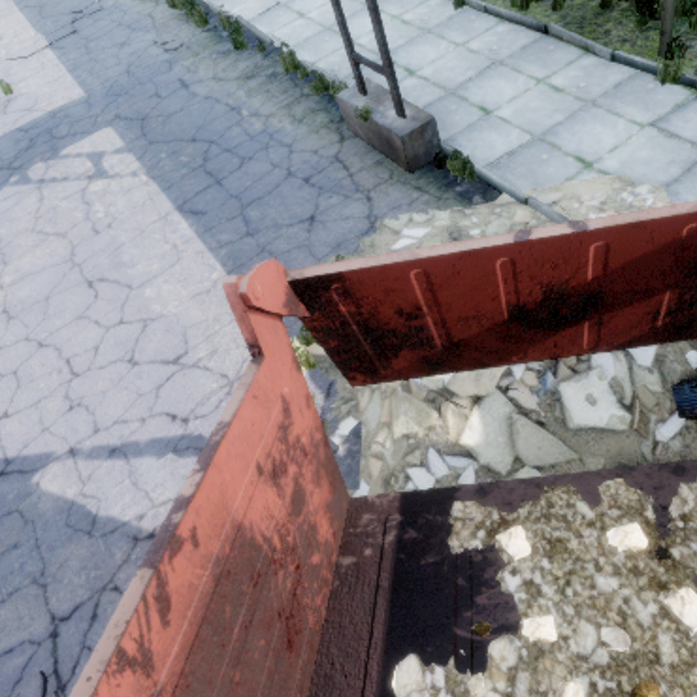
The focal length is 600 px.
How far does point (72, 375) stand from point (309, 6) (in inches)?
369

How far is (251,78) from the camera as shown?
1157cm

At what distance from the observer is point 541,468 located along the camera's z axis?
15.2ft

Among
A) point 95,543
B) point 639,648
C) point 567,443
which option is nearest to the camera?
point 639,648

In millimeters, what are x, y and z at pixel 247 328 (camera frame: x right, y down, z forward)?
(-460, -94, 2994)

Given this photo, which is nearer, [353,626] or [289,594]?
[289,594]

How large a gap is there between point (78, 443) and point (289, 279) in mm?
4805

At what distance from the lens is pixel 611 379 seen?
4634 millimetres

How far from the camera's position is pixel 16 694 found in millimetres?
5525

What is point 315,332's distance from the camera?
3856 mm

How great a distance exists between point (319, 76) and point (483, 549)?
9.23 meters

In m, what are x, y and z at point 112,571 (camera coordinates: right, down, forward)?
(-2.15, 2.09, 5.97)

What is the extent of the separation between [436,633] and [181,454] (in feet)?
13.7

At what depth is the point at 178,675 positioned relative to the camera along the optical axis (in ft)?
6.70

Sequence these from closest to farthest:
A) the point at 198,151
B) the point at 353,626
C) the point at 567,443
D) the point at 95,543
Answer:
the point at 353,626
the point at 567,443
the point at 95,543
the point at 198,151

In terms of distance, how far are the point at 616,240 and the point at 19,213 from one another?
10.4 m

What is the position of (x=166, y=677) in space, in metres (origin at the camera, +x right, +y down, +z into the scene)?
(-0.56, 1.04, 1.99)

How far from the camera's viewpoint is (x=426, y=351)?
13.3 feet

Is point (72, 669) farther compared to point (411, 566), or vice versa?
point (72, 669)

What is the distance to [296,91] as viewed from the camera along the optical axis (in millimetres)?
10770

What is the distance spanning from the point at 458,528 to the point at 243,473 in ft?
4.76

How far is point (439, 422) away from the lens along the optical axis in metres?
5.03

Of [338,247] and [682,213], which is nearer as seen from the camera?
[682,213]
